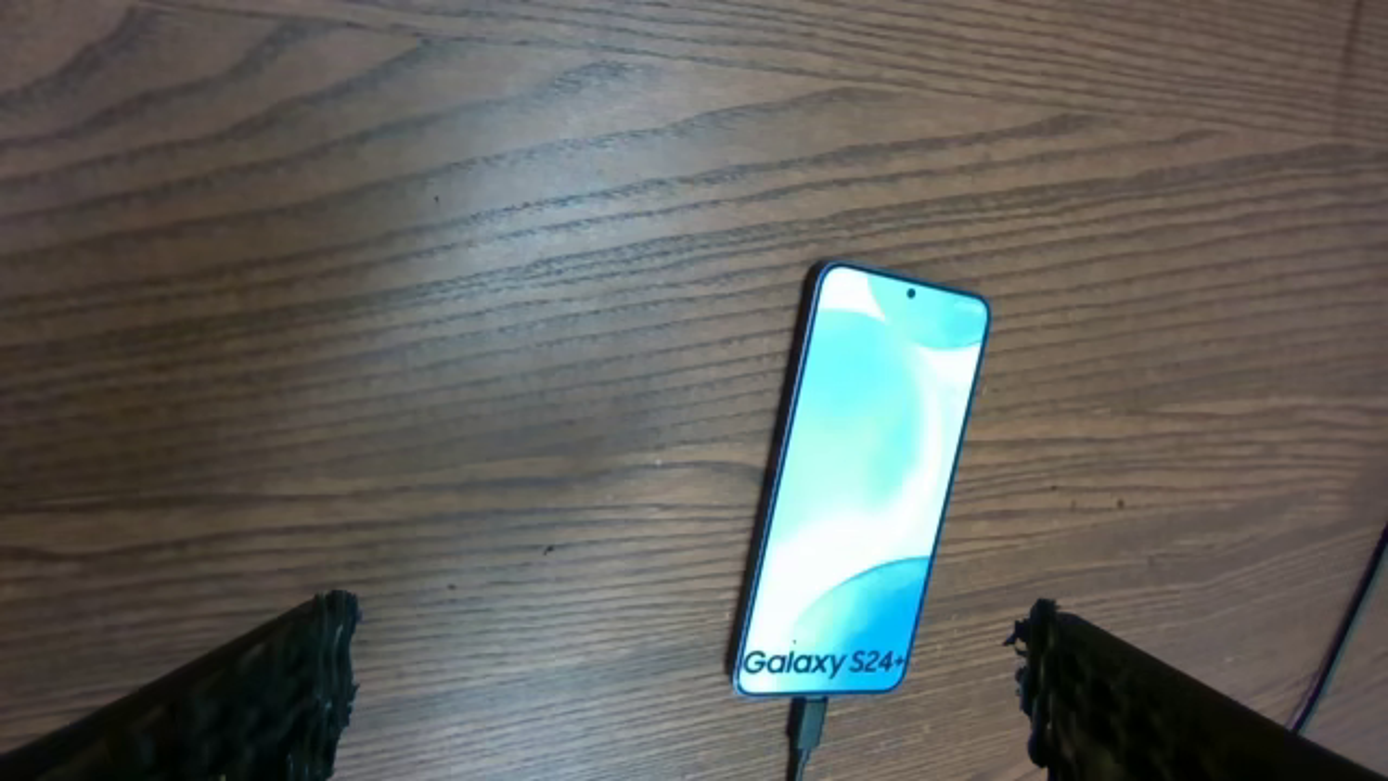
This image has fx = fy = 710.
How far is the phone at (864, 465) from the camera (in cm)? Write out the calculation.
Actual size ≈ 15.5 cm
Opposite edges: (816, 693), (904, 279)
Apparent size = √((904 − 816)² + (693 − 279)²) = 423 px
Depth = focal length × actual size ÷ apparent size = 710 × 15.5 ÷ 423 = 26.0 cm
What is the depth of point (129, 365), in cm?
17.7
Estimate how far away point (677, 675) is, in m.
0.25
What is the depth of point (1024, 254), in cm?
27.2
